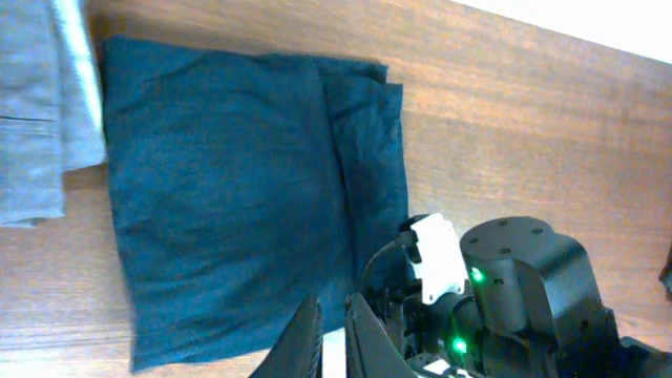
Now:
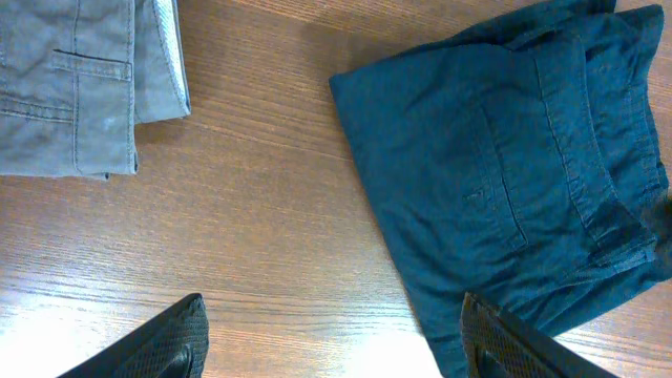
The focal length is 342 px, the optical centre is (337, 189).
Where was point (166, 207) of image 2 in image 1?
[95, 246]
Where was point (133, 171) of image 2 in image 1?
[61, 215]
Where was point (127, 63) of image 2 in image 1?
[52, 121]
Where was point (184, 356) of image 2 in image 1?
on the gripper
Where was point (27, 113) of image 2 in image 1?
out of view
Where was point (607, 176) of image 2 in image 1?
moved
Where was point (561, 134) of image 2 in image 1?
moved
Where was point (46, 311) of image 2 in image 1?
out of view
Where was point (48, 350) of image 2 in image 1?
out of view
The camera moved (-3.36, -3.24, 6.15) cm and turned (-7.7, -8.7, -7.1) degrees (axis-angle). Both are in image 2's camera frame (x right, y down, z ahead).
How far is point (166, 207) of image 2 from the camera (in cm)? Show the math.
Same point in image 1: (95, 246)
Lens distortion: small
Corrected for the turn = (95, 246) rotated by (7.7, 8.7, 7.1) degrees = (165, 172)
Parallax in y = 172 - 207 = -35 px
Pixels from centre = 172 - 189 = -17 px
Depth = (focal length × move down - pixels from centre × move ahead) / parallax = (342 × (-3.24) - (-17) × 6.15) / (-35) = (-1108.08 - (-104.55)) / (-35) = -1003.53 / (-35) = 28.7 cm
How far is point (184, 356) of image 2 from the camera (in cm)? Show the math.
Same point in image 1: it moves with the camera, so can't triangulate
Depth by eye ≈ 8.2 cm
